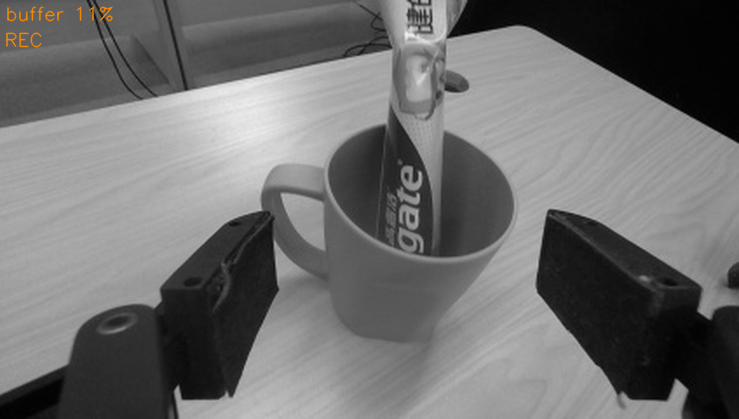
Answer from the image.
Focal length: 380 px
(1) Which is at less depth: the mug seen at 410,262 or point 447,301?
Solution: mug seen at 410,262
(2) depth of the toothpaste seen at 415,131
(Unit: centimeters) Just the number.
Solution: 15.3
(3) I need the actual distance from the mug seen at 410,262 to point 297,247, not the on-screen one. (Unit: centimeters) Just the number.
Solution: 9.3
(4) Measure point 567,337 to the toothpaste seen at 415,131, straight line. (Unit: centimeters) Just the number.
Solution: 18.1
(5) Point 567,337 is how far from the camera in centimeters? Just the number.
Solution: 24.2
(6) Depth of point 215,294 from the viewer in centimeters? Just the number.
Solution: 6.8
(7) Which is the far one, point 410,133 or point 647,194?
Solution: point 647,194
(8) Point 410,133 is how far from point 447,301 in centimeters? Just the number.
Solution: 8.2
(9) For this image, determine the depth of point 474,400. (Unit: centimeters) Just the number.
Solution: 21.0
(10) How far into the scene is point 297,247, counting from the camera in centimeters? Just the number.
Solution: 21.7
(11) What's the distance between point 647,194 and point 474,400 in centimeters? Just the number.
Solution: 27.5
